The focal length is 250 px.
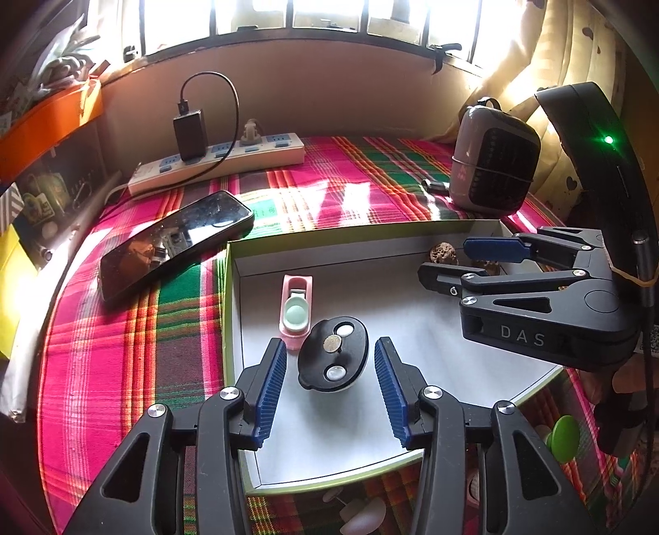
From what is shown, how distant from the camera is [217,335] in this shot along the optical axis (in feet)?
0.497

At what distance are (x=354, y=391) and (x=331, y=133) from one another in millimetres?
468

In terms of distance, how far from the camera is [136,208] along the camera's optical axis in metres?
0.249

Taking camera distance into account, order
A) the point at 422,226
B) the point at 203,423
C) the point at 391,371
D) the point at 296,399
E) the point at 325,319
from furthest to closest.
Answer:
the point at 422,226
the point at 325,319
the point at 296,399
the point at 391,371
the point at 203,423

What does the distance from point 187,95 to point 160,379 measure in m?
0.457

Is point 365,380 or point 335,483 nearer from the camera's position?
point 335,483

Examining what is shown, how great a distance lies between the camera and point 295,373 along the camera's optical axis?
13.7 centimetres

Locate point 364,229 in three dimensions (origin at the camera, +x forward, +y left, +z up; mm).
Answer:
(174, -25, 35)

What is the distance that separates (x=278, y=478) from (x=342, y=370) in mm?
68

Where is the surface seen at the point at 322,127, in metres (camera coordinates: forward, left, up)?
(0.429, 0.013, 0.295)

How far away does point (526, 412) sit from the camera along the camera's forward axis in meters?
0.118

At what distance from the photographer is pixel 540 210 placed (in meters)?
0.324

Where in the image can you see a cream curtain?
[577,61]

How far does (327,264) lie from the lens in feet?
0.624

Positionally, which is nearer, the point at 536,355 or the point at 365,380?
the point at 536,355

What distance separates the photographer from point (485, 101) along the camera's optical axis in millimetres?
210

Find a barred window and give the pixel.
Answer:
[255,16]

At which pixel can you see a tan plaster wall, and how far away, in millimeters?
(329,95), 383 millimeters

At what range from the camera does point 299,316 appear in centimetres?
13.7

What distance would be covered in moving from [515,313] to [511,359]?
0.343ft
